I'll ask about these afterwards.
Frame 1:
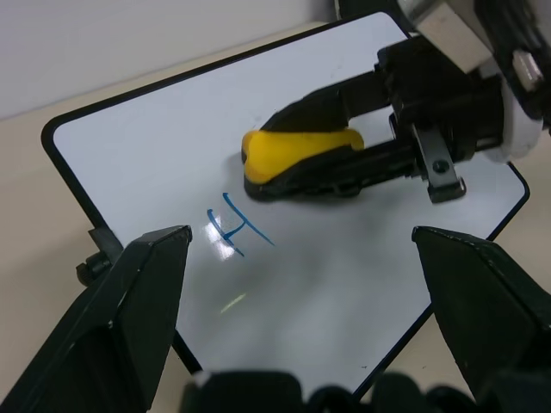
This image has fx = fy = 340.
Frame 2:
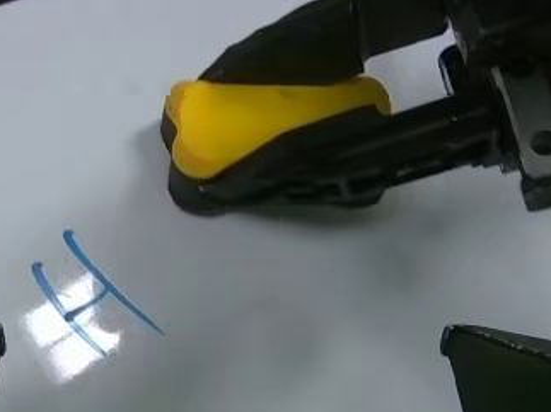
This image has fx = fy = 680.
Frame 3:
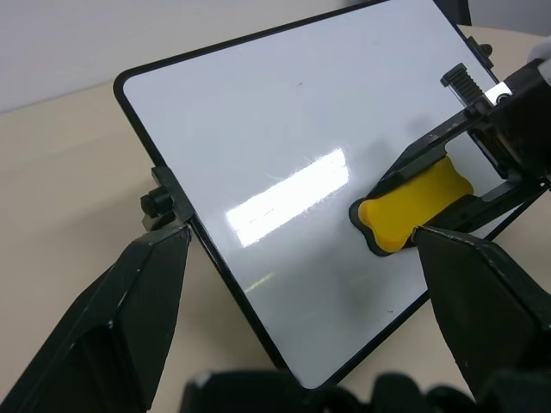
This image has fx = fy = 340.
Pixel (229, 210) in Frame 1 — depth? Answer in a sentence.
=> The distance from the camera to pixel (229, 210) in Frame 1 is 0.179 metres.
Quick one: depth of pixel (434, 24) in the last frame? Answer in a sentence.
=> The range from the camera to pixel (434, 24) in the last frame is 0.283 metres.
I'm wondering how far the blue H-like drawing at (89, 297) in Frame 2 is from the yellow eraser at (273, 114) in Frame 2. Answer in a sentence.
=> A string stretched from the yellow eraser at (273, 114) in Frame 2 to the blue H-like drawing at (89, 297) in Frame 2 would measure 0.074 metres.
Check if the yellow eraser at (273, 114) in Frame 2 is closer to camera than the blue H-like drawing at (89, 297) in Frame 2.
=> No.
